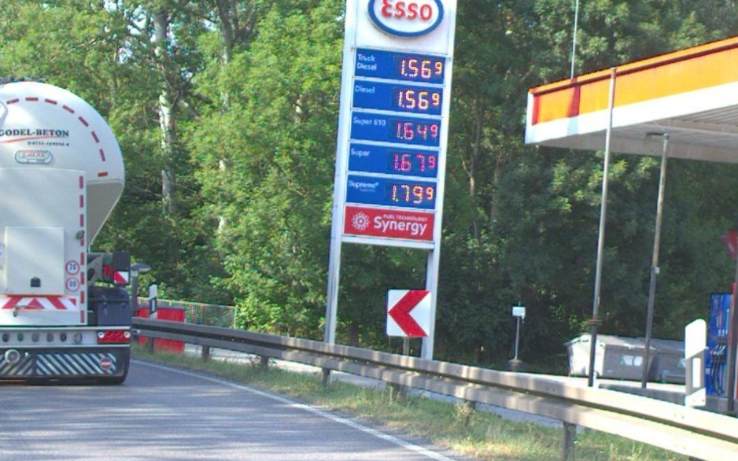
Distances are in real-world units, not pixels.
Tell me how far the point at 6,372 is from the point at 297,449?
420 inches

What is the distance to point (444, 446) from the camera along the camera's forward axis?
2341 centimetres

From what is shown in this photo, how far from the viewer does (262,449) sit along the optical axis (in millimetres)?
22966

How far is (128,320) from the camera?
33.2m

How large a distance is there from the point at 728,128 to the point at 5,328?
14.2 metres

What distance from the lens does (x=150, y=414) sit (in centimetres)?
2761

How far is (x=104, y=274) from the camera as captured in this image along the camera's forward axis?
1310 inches

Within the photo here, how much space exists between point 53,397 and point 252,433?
5.93 m

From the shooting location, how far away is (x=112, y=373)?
33188 millimetres

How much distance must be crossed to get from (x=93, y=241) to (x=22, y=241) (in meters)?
0.86

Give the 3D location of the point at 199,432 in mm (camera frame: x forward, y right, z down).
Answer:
(25079, -1581, 1869)

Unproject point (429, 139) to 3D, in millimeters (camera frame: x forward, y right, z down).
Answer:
(43347, 965, -1447)

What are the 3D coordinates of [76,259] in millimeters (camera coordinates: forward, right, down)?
(33089, -3585, 355)

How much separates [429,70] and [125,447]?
21.3 m

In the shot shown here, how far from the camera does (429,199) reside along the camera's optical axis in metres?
43.4

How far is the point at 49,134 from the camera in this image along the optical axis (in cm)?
3337

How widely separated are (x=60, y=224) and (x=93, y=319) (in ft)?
4.06

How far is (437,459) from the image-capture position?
72.0 feet
